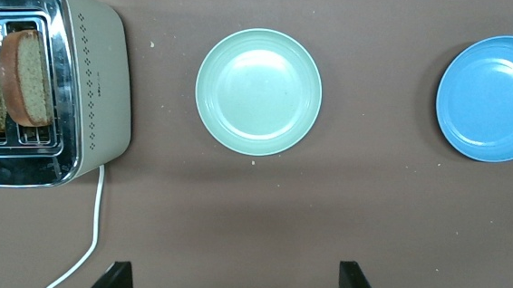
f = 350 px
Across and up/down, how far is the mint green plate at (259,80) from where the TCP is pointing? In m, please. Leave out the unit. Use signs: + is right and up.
[0.010, 0.116]
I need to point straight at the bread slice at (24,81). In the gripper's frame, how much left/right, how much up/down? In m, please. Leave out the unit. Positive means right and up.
[-0.237, 0.101]
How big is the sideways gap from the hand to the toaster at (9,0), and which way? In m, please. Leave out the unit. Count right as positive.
-0.265
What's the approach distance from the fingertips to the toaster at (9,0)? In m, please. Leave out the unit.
0.236
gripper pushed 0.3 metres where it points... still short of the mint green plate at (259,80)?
Yes
